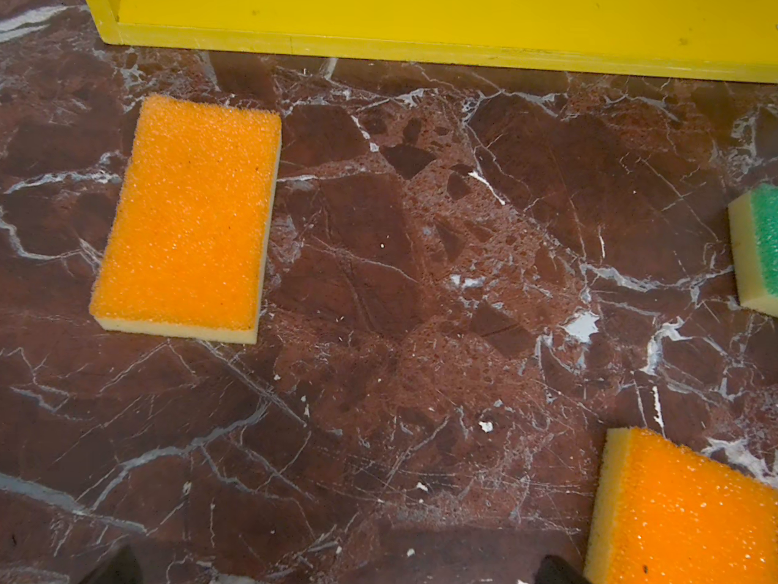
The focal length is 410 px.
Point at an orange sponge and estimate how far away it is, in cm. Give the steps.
Location: (190, 215)
Opposite edges: (117, 210), (269, 229)
Size in pixels = √((269 − 117)² + (229 − 210)²) = 153 px
Physical size ≈ 6.9 cm
Depth = focal length × physical size ÷ size in pixels = 410 × 6.9 ÷ 153 = 18.5 cm
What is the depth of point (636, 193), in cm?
25.2
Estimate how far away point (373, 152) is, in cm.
24.1
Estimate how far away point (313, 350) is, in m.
0.199
